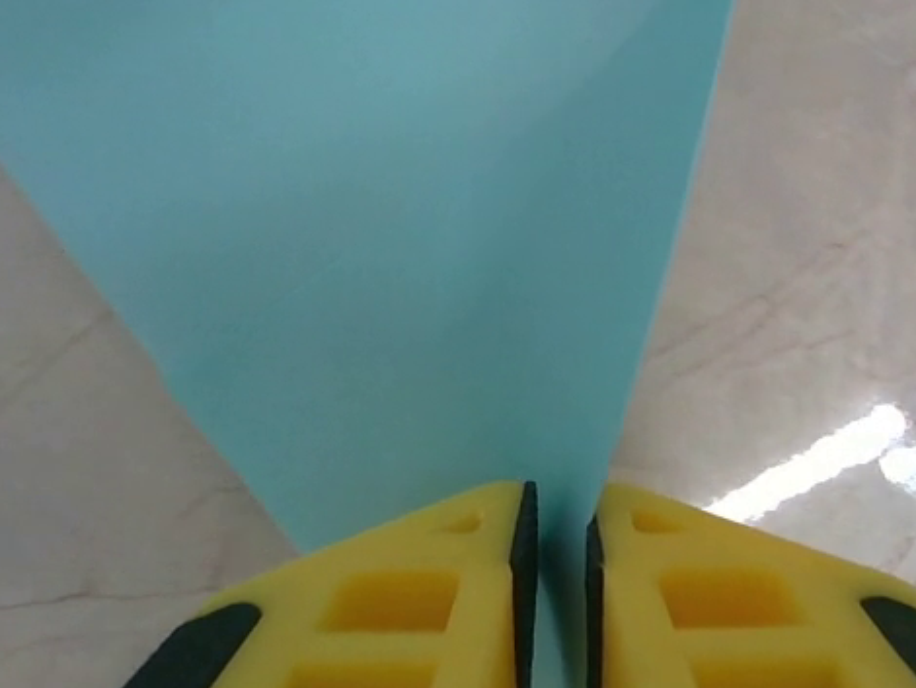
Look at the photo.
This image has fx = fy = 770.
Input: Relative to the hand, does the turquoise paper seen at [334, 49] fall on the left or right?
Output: left
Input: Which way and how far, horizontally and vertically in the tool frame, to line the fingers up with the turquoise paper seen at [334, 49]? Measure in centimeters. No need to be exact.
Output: left: 3 cm, then up: 5 cm
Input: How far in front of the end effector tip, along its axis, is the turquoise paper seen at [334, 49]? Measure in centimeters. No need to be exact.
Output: approx. 3 cm
